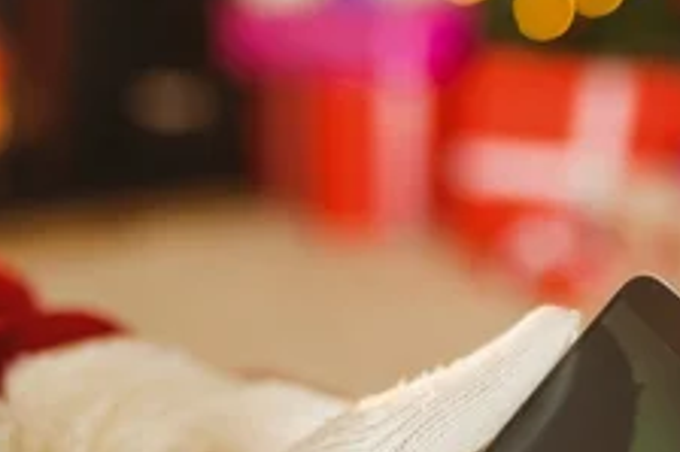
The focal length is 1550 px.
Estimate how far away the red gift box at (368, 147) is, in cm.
290.2
